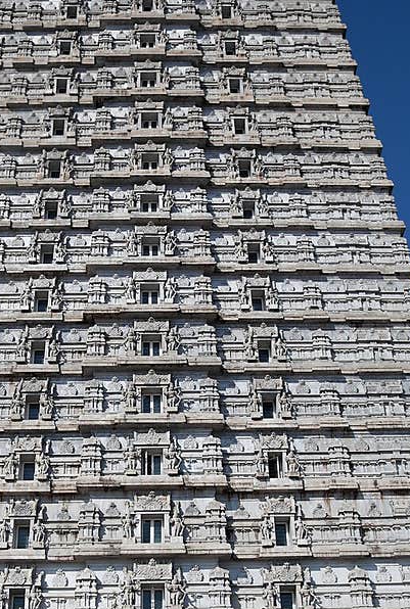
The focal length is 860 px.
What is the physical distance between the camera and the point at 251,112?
157 feet

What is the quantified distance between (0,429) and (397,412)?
56.2 ft

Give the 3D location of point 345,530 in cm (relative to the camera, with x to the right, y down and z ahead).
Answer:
(560, 901, 3372)

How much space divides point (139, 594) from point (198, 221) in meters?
18.8

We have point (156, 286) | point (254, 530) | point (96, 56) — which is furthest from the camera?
point (96, 56)

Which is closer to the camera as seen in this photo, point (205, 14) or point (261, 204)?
point (261, 204)

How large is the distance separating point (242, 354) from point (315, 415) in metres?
4.33

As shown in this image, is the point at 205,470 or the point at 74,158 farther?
the point at 74,158

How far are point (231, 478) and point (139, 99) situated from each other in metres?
22.1

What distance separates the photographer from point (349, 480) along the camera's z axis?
34877 mm

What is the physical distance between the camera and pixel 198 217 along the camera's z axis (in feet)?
139

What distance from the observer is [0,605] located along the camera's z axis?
30.6m

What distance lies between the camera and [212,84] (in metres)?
49.0

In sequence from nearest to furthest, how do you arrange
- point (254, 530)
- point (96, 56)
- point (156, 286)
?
point (254, 530) < point (156, 286) < point (96, 56)

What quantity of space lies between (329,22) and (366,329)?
2134 cm

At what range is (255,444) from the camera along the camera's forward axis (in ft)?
118

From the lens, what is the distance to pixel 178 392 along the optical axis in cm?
3668

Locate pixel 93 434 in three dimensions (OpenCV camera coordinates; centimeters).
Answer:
(-465, 543, 3523)

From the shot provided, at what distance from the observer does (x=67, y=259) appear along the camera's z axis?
4096 cm

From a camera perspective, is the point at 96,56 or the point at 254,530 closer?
the point at 254,530

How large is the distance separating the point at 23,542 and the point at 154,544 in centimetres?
523

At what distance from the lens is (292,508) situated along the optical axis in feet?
112

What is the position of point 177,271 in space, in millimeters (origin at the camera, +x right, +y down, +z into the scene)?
(-1319, -1496, 40753)
